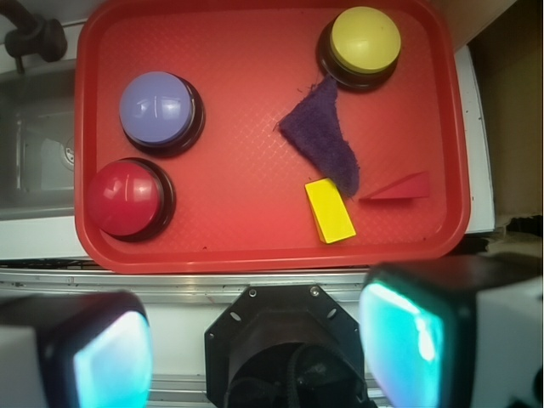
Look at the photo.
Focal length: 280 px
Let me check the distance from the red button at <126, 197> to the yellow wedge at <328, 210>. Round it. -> 19 cm
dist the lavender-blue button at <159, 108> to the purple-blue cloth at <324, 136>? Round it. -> 16 cm
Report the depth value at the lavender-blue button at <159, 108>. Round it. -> 26 cm
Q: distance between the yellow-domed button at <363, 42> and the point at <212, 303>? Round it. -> 30 cm
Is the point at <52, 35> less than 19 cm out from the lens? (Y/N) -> N
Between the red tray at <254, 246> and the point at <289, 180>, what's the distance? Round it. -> 8 cm
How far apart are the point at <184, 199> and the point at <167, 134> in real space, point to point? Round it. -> 7 cm
